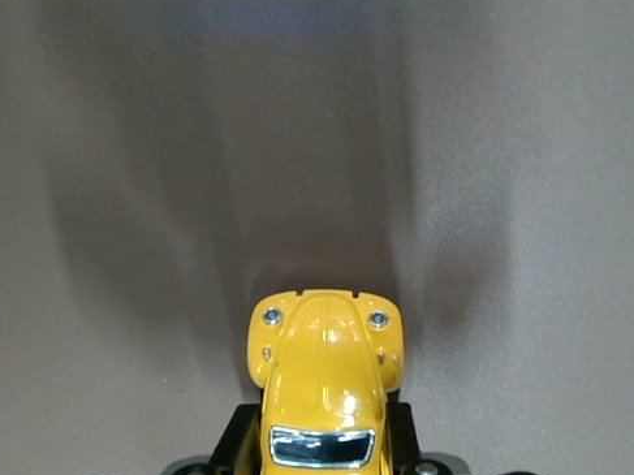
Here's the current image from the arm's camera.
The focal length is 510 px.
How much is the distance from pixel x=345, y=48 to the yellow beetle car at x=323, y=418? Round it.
It's about 4 inches.
